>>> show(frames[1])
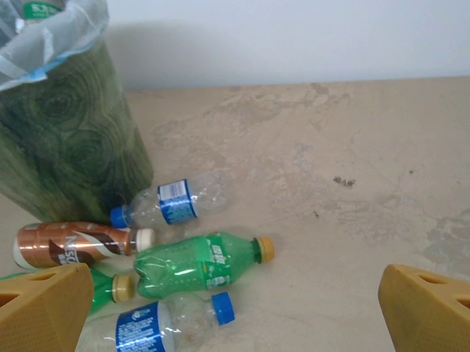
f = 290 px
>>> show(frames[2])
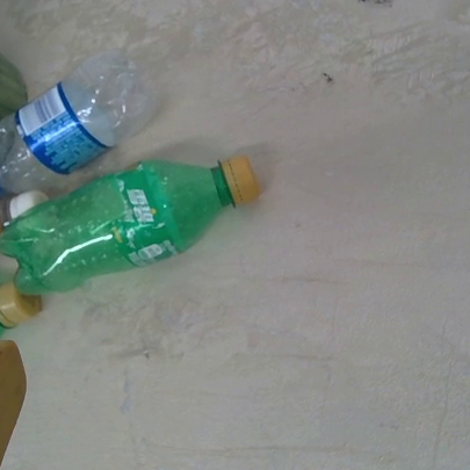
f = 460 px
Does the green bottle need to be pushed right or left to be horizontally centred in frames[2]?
Right
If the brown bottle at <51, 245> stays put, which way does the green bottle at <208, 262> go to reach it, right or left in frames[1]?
Left
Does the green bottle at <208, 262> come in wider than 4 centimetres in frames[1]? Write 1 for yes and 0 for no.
1
